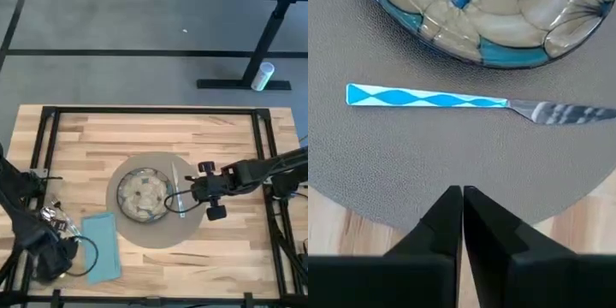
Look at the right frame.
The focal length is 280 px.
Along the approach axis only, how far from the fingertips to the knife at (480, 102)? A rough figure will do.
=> 5 inches
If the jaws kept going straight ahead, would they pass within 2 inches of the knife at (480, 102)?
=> Yes
